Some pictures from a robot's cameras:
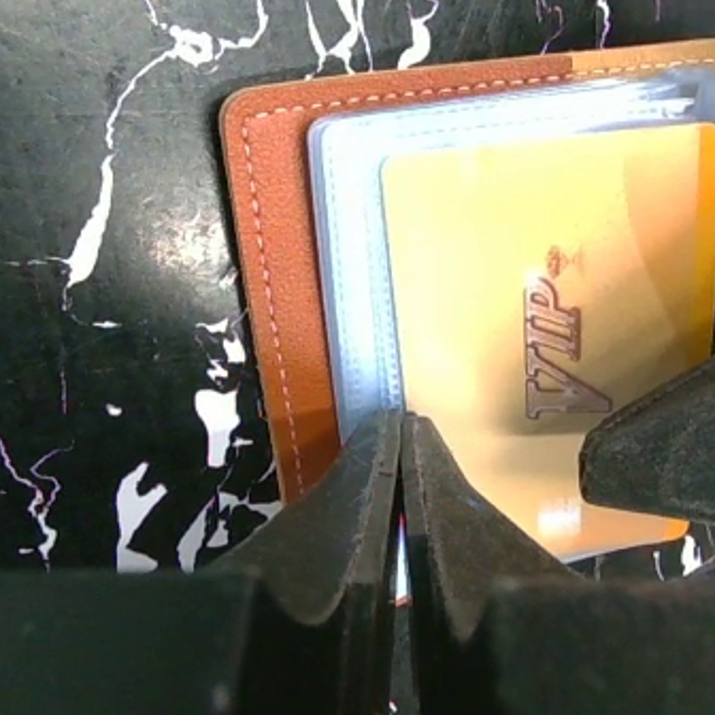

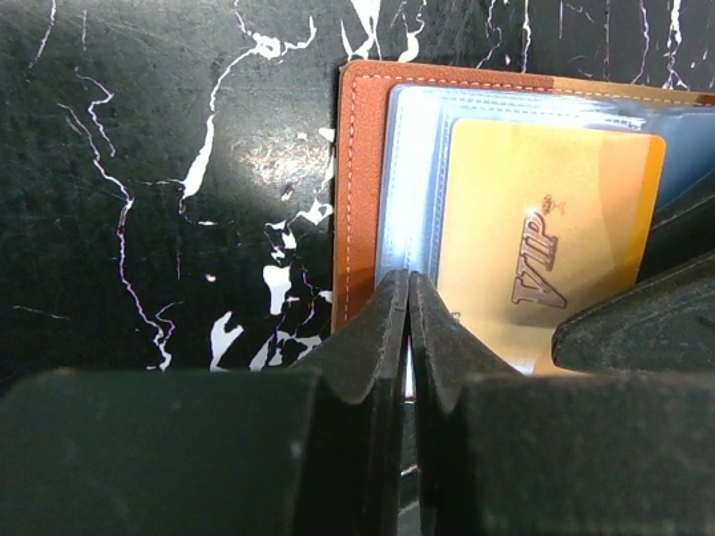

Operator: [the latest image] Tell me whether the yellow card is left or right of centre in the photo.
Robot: Right.
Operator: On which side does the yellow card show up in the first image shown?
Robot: Right.
